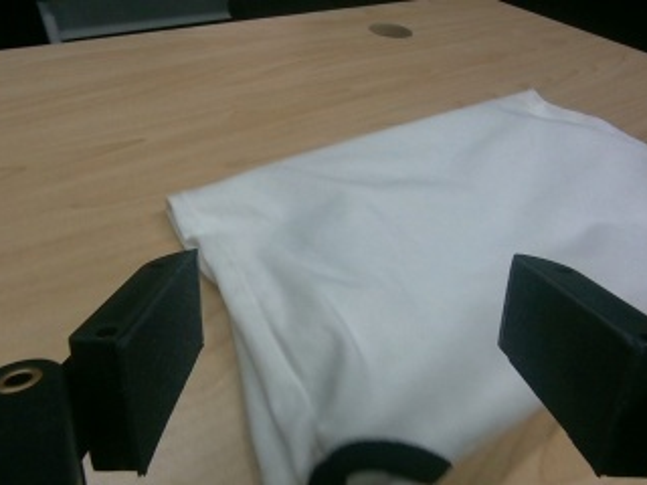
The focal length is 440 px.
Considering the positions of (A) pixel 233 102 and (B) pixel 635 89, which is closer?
(A) pixel 233 102

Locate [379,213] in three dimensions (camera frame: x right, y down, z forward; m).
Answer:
(0.028, -0.015, 0.220)

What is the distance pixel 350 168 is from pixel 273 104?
0.391 feet

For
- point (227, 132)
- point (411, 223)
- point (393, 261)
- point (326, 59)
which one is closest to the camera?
point (393, 261)

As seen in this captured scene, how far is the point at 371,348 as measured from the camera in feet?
0.57

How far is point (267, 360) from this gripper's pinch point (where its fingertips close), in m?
0.07

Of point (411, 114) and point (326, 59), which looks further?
point (326, 59)

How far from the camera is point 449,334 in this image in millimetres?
185

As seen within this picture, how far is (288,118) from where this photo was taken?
0.33 meters

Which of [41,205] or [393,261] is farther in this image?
[41,205]

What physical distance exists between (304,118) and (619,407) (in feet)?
0.96

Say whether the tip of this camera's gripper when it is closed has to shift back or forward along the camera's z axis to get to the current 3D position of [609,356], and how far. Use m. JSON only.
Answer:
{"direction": "back", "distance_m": 0.043}

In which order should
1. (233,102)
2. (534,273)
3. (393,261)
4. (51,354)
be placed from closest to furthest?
(534,273)
(51,354)
(393,261)
(233,102)

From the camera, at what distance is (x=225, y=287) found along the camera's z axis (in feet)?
0.63

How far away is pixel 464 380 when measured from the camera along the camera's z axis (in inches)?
6.81

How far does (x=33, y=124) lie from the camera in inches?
11.39

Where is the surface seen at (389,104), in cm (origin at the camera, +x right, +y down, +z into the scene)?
(5.3, -11.2, 35.8)

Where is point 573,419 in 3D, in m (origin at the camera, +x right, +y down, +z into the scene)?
(0.044, 0.031, 0.078)

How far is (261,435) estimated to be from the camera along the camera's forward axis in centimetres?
15.4

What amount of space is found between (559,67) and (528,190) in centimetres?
27.4

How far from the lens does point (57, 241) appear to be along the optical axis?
0.700ft

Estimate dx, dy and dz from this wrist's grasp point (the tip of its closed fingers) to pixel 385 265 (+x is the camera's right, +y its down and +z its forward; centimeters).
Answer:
(2.2, 0.3, 8.6)

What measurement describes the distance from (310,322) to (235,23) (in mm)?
403

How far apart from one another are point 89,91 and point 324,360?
0.29m

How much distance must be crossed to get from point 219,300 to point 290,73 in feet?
0.84

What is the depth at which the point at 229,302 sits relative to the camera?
0.19 m

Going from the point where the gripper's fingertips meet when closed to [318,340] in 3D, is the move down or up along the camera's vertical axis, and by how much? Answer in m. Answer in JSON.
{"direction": "down", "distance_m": 0.032}
